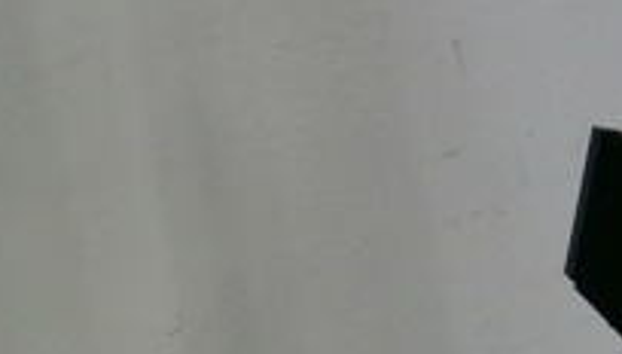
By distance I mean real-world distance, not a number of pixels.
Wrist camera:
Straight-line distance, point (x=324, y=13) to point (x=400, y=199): 0.080 m.
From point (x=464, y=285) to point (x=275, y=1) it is 0.134 m.
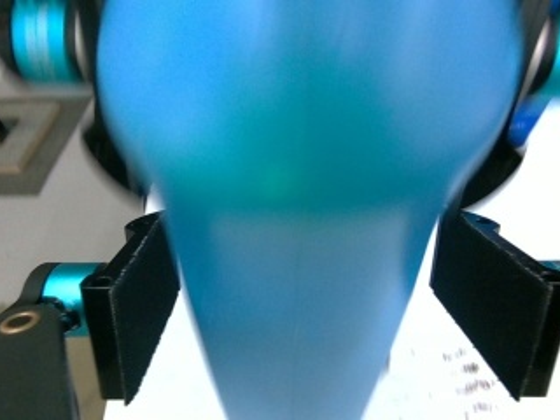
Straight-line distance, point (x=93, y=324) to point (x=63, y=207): 1.412 m.
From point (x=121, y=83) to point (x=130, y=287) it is 0.037 m.
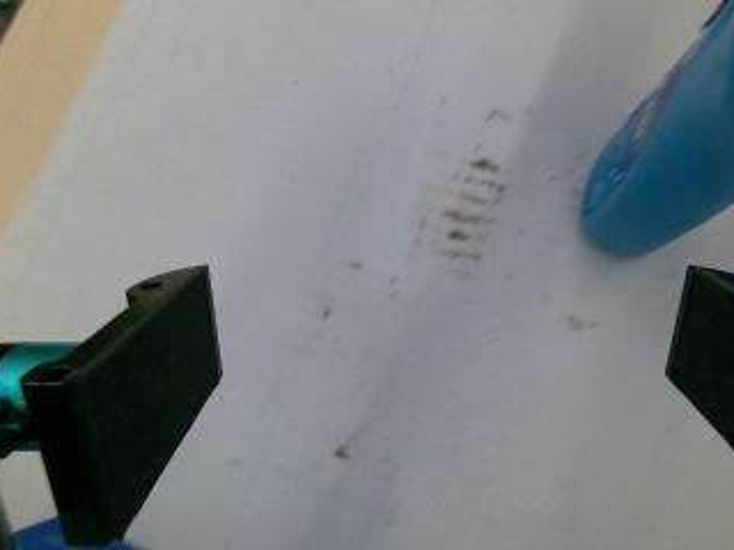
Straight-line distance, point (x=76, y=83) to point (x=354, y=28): 0.193 m.
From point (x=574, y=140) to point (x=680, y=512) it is 0.206 m.
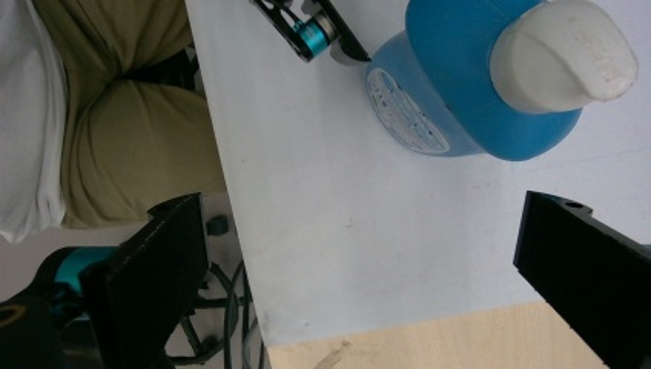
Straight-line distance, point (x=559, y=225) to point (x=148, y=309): 0.095 m.
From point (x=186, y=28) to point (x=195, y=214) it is 0.443 m.
